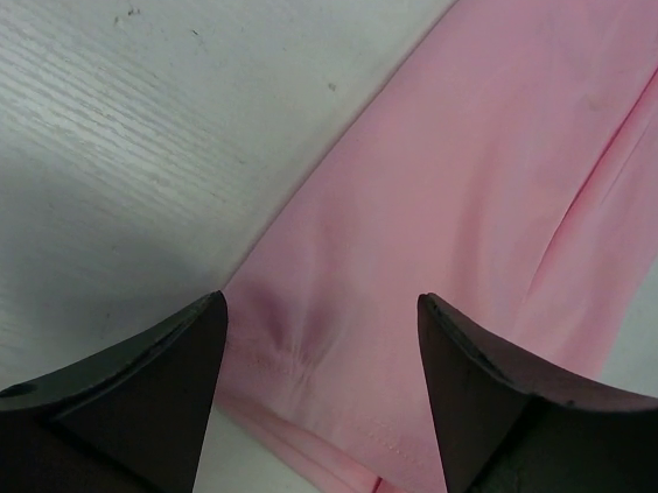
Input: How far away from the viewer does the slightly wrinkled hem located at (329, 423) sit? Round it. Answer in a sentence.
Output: Measured from the camera, the slightly wrinkled hem located at (329, 423) is 0.19 m away.
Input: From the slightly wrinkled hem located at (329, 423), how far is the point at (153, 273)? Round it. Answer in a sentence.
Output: A string stretched from the slightly wrinkled hem located at (329, 423) to the point at (153, 273) would measure 0.09 m.
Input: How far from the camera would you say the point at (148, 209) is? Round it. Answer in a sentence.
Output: The distance between the lens and the point at (148, 209) is 0.15 m.
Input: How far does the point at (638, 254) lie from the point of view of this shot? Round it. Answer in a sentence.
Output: In this image, the depth of the point at (638, 254) is roughly 0.31 m.
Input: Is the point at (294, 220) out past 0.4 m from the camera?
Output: No.
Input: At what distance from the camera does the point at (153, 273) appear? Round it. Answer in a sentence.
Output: Judging by eye, the point at (153, 273) is 0.15 m from the camera.
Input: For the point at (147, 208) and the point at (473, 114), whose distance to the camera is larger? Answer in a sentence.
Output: Looking at the point at (147, 208) and the point at (473, 114), the one further back is the point at (473, 114).
